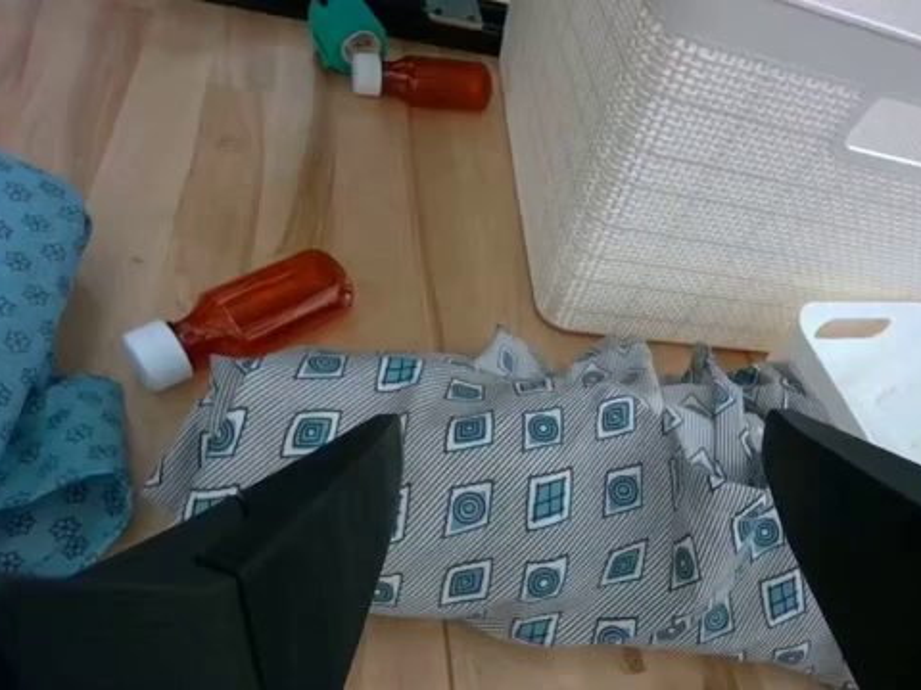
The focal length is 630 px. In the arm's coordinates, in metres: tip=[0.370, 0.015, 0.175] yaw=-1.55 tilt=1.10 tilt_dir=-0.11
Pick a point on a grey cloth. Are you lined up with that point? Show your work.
Grey cloth: at (507, 501)
Where the gripper would land if lowered straight down: below the image
Gap right in the image ≈ 0.005 m
Gap up in the image ≈ 0.048 m
Image right, in the arm's axes = (cos(yaw), sin(yaw)) = (cos(-1.55), sin(-1.55)) = (0.021, -1.000)
Image up, in the arm's axes = (-sin(yaw), cos(yaw)) = (1.000, 0.021)
Move = gap right × image right + gap up × image up = 0.005 × (0.021, -1.000) + 0.048 × (1.000, 0.021) = (0.048, -0.004) m
Goal = tip + move = (0.370, 0.015) + (0.048, -0.004) = (0.418, 0.011) m
Length of the move = √(0.048² + (-0.004)²) = 0.048 m
Lined up (within 0.02 m)? 0.048 ≥ 0.02, so no
